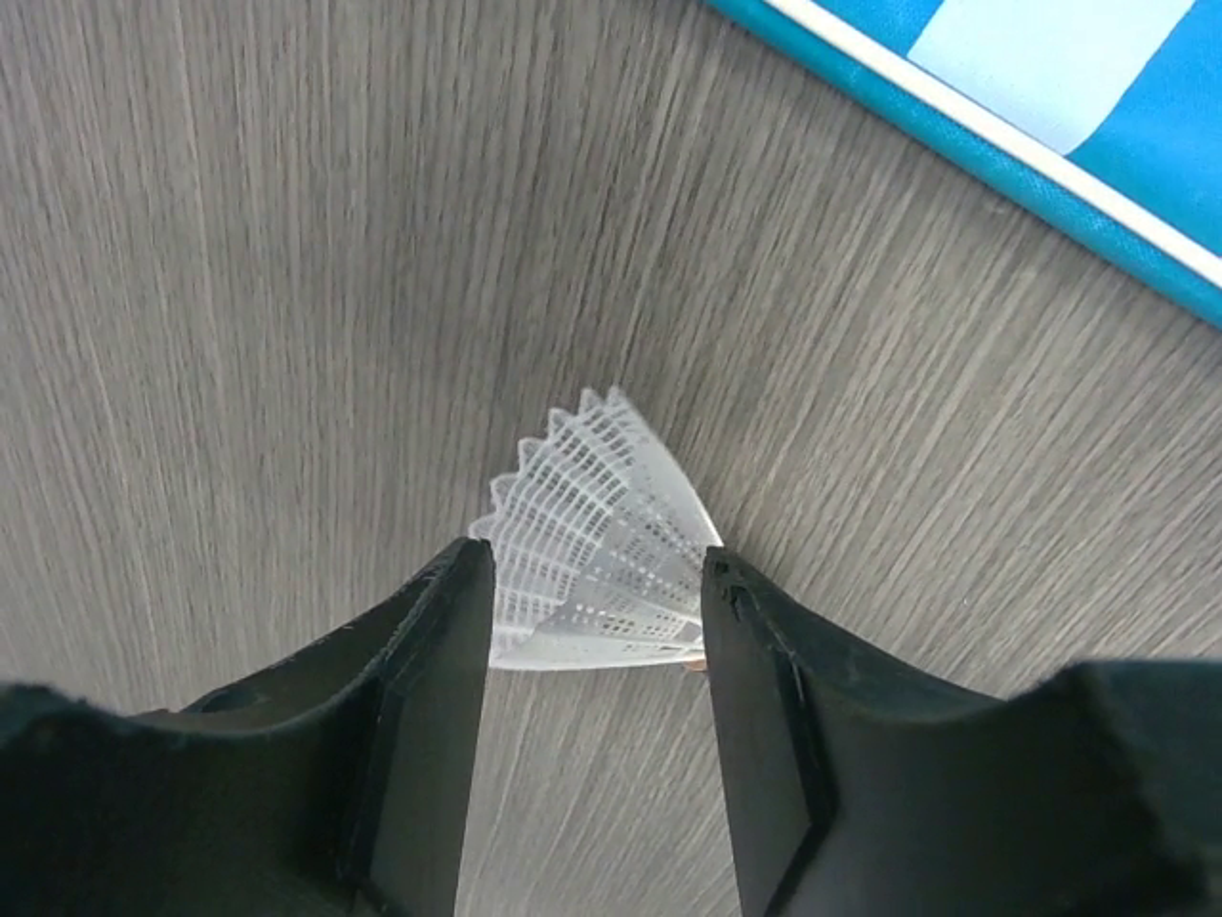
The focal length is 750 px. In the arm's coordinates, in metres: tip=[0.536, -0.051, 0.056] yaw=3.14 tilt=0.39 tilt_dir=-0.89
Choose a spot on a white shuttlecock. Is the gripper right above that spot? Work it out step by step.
White shuttlecock: pixel (600, 530)
Going straight down, the gripper lands at: (624, 484)
Offset right in the picture ≈ -0.004 m
Offset up in the picture ≈ -0.010 m
Picture right, in the arm's axes = (cos(yaw), sin(yaw)) = (cos(3.14), sin(3.14)) = (-1.000, 0.002)
Picture up, in the arm's axes = (-sin(yaw), cos(yaw)) = (-0.002, -1.000)
Move = offset right × picture right + offset up × picture up = -0.004 × (-1.000, 0.002) + (-0.010) × (-0.002, -1.000) = (0.004, 0.010) m
Target = tip + move = (0.536, -0.051) + (0.004, 0.010) = (0.540, -0.041) m
Distance to move = √(0.004² + 0.010²) = 0.011 m
Lined up (within 0.02 m)? 0.011 < 0.02, so yes
